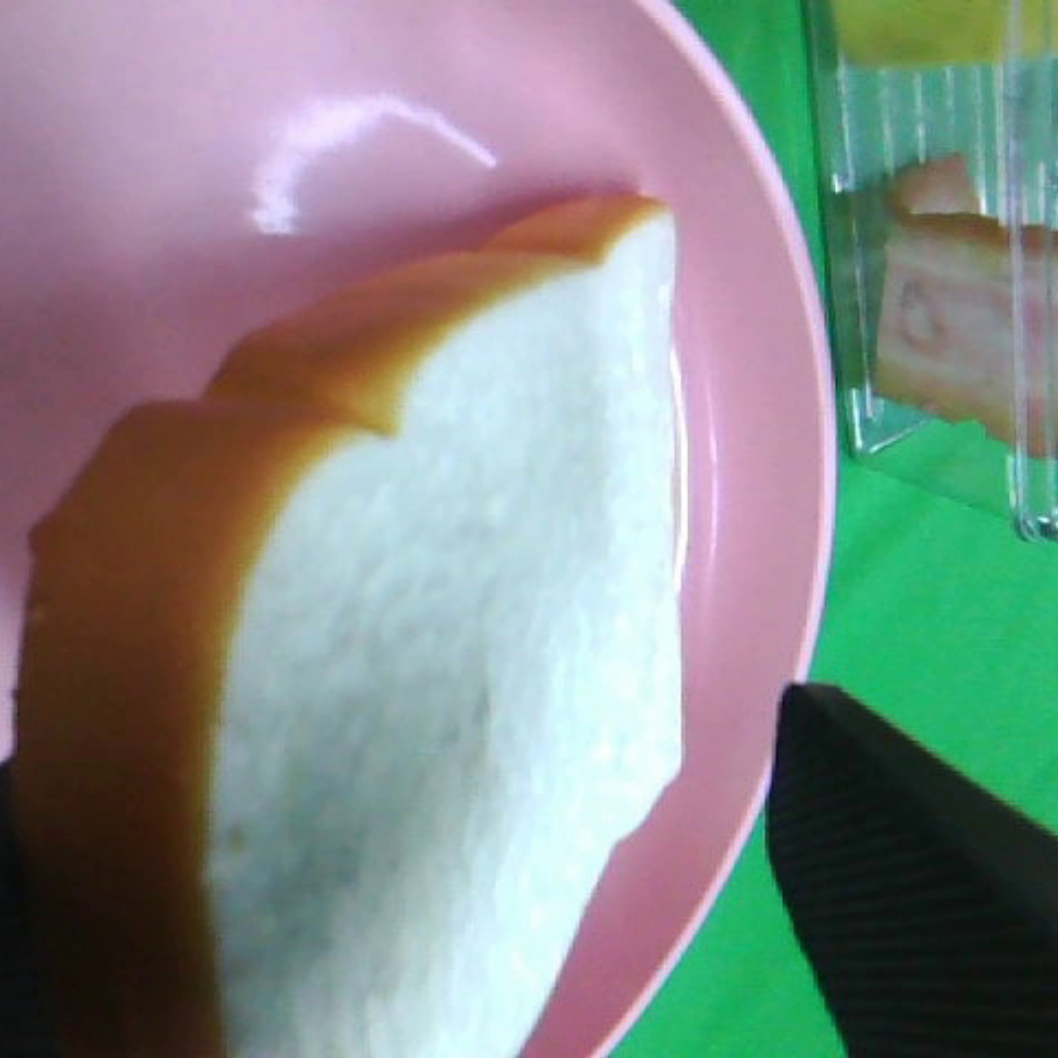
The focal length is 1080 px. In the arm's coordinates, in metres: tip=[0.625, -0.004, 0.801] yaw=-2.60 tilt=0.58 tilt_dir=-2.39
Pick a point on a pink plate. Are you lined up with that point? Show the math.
Pink plate: at (31, 203)
Going straight down, the gripper lands at: (244, 603)
Offset right in the picture: about -0.028 m
Offset up in the picture: about 0.059 m
Picture right, in the arm's axes = (cos(yaw), sin(yaw)) = (cos(-2.60), sin(-2.60)) = (-0.857, -0.516)
Picture up, in the arm's axes = (-sin(yaw), cos(yaw)) = (0.516, -0.857)
Move = offset right * picture right + offset up * picture up = -0.028 * (-0.857, -0.516) + 0.059 * (0.516, -0.857) = (0.054, -0.036) m
Goal = tip + move = (0.625, -0.004) + (0.054, -0.036) = (0.679, -0.040) m
Length of the move = sqrt(0.054^2 + (-0.036)^2) = 0.065 m
Lined up (within 0.02 m)? 0.065 >= 0.02, so no
